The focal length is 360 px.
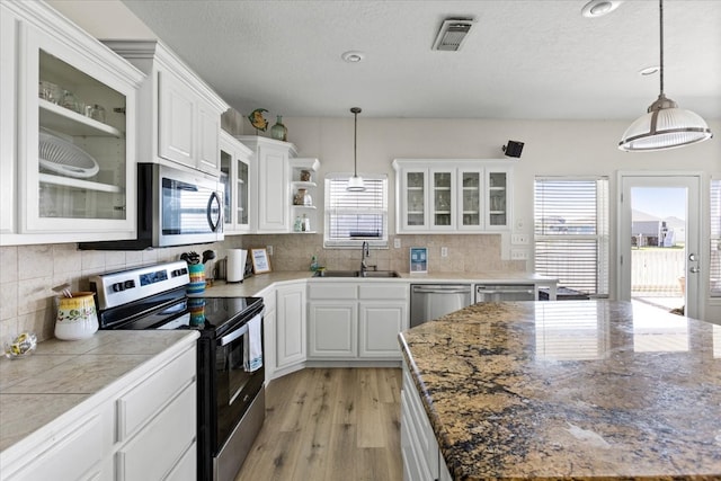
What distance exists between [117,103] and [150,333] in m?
1.04

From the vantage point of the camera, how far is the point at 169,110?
6.14 feet

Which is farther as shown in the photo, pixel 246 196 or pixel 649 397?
pixel 246 196

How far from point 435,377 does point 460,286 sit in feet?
8.03

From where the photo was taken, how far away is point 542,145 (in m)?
4.08

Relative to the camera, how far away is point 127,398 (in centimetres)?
117

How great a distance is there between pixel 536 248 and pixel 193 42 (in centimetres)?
381

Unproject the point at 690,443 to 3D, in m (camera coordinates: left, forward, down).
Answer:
(-0.66, 0.73, 0.41)

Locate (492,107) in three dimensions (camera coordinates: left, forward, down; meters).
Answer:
(-1.34, 3.69, -1.35)

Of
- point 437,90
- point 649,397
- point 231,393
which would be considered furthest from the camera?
point 437,90

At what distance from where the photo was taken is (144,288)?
6.65 ft

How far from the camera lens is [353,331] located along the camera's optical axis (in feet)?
11.2

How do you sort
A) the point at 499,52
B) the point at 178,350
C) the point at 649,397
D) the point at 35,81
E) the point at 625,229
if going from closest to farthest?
the point at 649,397
the point at 35,81
the point at 178,350
the point at 499,52
the point at 625,229

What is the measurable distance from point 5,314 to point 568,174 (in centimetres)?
467

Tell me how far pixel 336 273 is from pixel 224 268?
1.15 m

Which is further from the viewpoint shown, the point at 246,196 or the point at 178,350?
the point at 246,196

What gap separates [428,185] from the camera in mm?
3762

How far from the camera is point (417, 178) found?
3.80 metres

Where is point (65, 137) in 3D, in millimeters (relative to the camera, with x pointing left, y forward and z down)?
(1113, 1375, -387)

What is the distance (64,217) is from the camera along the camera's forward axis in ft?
4.35

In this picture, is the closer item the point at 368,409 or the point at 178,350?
the point at 178,350

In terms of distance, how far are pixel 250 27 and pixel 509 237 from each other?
10.7 ft

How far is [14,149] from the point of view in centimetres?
110
